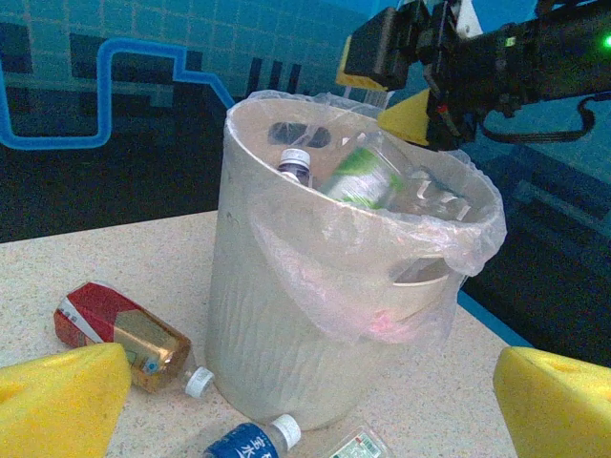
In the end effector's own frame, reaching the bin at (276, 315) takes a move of 29 millimeters to the left, 133 millimeters down and 176 millimeters forward.
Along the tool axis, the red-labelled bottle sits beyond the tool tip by 223 millimeters.
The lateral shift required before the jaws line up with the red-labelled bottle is 200 millimeters to the left.
